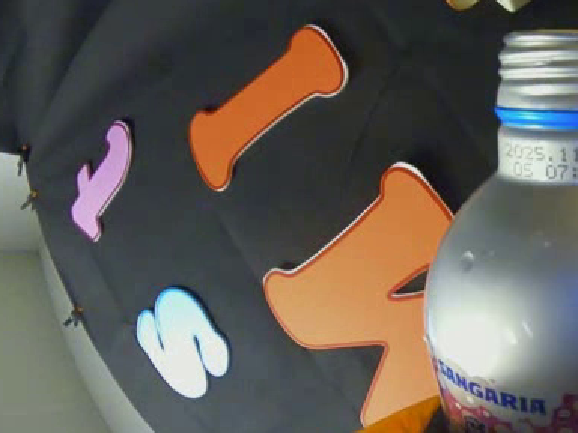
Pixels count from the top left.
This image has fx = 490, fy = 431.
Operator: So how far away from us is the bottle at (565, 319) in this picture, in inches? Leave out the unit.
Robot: 2.8
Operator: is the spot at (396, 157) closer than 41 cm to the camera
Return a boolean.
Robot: false
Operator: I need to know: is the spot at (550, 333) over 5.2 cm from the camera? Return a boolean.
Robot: true
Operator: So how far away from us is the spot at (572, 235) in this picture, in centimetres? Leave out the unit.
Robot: 7.5
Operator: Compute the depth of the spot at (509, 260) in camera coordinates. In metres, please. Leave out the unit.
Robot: 0.081
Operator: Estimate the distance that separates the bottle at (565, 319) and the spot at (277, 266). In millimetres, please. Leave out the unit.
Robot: 734
